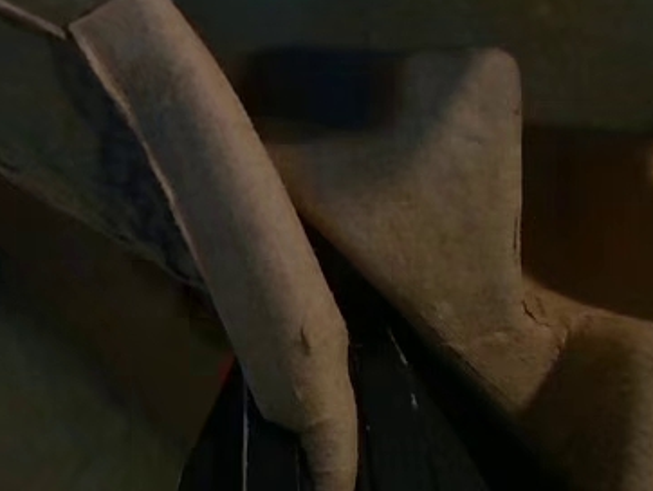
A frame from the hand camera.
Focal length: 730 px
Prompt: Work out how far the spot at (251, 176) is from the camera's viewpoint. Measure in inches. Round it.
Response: About 3 in

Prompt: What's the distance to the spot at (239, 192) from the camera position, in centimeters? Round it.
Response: About 7 cm

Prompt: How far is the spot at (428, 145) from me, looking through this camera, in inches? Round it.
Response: About 3 in

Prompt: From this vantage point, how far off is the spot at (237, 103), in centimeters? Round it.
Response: About 7 cm

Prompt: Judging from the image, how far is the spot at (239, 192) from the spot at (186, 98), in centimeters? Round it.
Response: About 1 cm

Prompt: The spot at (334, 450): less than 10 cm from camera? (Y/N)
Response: Y

